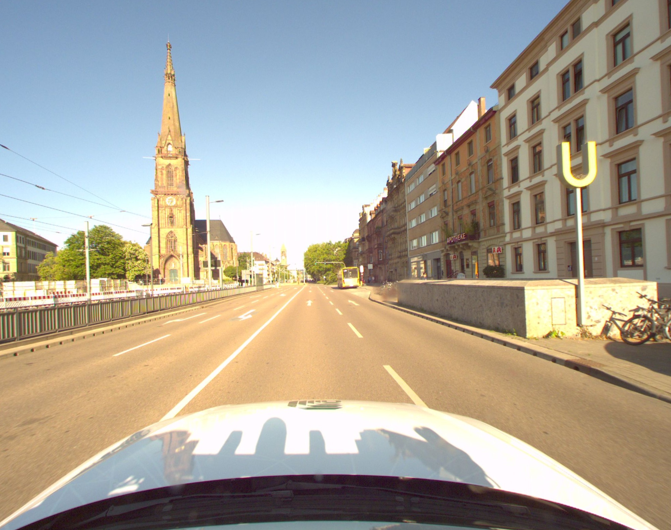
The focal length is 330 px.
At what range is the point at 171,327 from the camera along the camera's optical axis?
12.1m

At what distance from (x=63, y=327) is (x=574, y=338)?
14.6 meters

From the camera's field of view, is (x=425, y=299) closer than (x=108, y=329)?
No

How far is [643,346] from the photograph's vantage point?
7.04 meters

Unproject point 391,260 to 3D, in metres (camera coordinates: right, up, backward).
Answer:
(10.75, 0.74, -65.99)

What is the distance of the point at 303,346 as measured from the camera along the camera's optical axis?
7.65 m

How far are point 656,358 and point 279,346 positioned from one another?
7010 millimetres

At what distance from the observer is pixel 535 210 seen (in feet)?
80.9

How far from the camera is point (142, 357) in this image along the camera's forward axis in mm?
6967

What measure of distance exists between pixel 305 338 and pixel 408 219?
48252 millimetres

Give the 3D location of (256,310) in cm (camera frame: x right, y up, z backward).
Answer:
(-453, -251, -1793)

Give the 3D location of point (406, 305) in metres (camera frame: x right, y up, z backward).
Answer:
(3.62, -2.09, -17.37)

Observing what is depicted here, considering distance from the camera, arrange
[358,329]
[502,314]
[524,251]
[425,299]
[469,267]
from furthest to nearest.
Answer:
[469,267], [524,251], [425,299], [358,329], [502,314]

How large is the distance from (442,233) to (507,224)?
41.3ft

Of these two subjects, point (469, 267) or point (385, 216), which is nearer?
point (469, 267)

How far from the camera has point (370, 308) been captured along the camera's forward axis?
17.8 m

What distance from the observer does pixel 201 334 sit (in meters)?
10.0

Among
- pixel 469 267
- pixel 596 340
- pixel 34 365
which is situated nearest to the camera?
pixel 34 365

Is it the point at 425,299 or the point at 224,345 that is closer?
the point at 224,345

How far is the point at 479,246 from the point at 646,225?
15.1 metres

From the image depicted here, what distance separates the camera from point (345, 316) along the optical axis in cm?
1412

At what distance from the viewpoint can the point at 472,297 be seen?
10.4m

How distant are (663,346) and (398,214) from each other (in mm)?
53521
